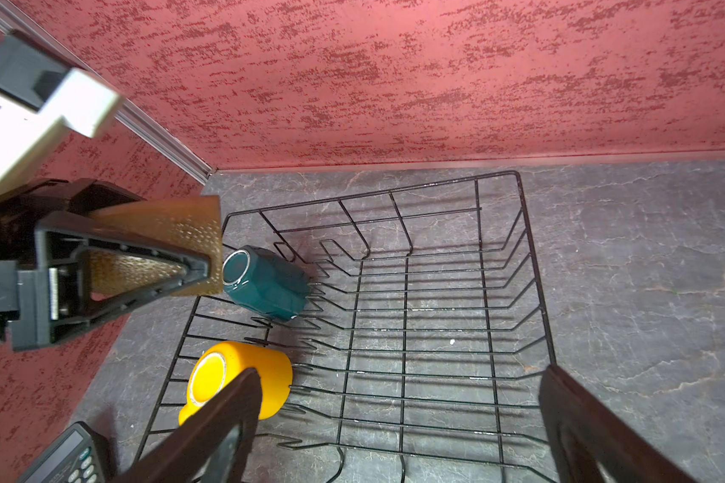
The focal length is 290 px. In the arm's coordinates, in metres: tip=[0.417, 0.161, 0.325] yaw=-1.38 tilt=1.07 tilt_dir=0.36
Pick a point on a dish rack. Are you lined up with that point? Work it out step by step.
Dish rack: pixel (416, 343)
Going straight down, the gripper lands at: (475, 415)
Error right in the image ≈ -0.069 m
Error up in the image ≈ 0.079 m
Image right, in the arm's axes = (cos(yaw), sin(yaw)) = (cos(-1.38), sin(-1.38)) = (0.190, -0.982)
Image up, in the arm's axes = (-sin(yaw), cos(yaw)) = (0.982, 0.190)
Move = error right × image right + error up × image up = -0.069 × (0.190, -0.982) + 0.079 × (0.982, 0.190) = (0.064, 0.083) m
New position = tip + move = (0.417, 0.161) + (0.064, 0.083) = (0.481, 0.244) m
Distance to move = √(0.064² + 0.083²) = 0.105 m
Lined up (within 0.02 m)? 0.105 ≥ 0.02, so no
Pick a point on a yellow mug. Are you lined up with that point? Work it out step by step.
Yellow mug: pixel (232, 356)
Going straight down, the gripper lands at: (475, 415)
Error right in the image ≈ -0.257 m
Error up in the image ≈ 0.050 m
Image right, in the arm's axes = (cos(yaw), sin(yaw)) = (cos(-1.38), sin(-1.38)) = (0.190, -0.982)
Image up, in the arm's axes = (-sin(yaw), cos(yaw)) = (0.982, 0.190)
Move = error right × image right + error up × image up = -0.257 × (0.190, -0.982) + 0.050 × (0.982, 0.190) = (0.000, 0.262) m
New position = tip + move = (0.417, 0.161) + (0.000, 0.262) = (0.417, 0.423) m
Distance to move = √(0.000² + 0.262²) = 0.262 m
Lined up (within 0.02 m)? 0.262 ≥ 0.02, so no
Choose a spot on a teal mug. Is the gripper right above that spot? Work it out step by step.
Teal mug: pixel (266, 284)
Going straight down, the gripper lands at: (475, 415)
Error right in the image ≈ -0.242 m
Error up in the image ≈ 0.134 m
Image right, in the arm's axes = (cos(yaw), sin(yaw)) = (cos(-1.38), sin(-1.38)) = (0.190, -0.982)
Image up, in the arm's axes = (-sin(yaw), cos(yaw)) = (0.982, 0.190)
Move = error right × image right + error up × image up = -0.242 × (0.190, -0.982) + 0.134 × (0.982, 0.190) = (0.086, 0.263) m
New position = tip + move = (0.417, 0.161) + (0.086, 0.263) = (0.503, 0.424) m
Distance to move = √(0.086² + 0.263²) = 0.277 m
Lined up (within 0.02 m)? 0.277 ≥ 0.02, so no
